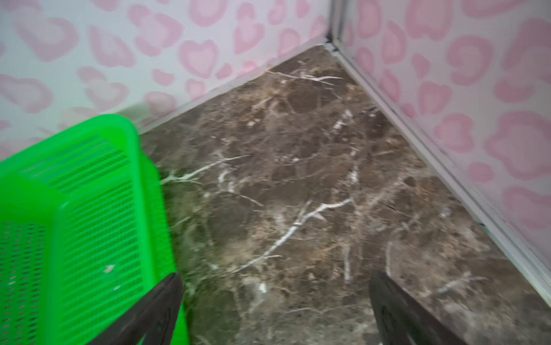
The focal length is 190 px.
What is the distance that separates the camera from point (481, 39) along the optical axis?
0.767ft

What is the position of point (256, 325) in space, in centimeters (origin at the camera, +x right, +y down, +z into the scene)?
(-2.3, 18.3, 24.9)

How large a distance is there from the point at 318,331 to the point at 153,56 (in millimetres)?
467

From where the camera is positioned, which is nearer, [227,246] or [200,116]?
[227,246]

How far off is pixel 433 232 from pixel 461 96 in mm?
188

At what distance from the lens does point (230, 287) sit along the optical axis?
0.883 feet

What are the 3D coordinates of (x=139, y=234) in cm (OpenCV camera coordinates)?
(-15.4, 6.5, 21.9)

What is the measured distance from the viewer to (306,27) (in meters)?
0.414

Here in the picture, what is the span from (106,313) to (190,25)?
1.433ft

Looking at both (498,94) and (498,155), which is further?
(498,155)

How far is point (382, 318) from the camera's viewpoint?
8.3cm

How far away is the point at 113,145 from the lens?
0.318 meters

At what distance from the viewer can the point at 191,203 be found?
0.322m

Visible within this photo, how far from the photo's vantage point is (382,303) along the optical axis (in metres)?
0.082

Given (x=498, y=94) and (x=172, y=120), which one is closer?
(x=498, y=94)

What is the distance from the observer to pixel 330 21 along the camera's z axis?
0.419 m

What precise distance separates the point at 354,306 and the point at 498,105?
0.300 metres
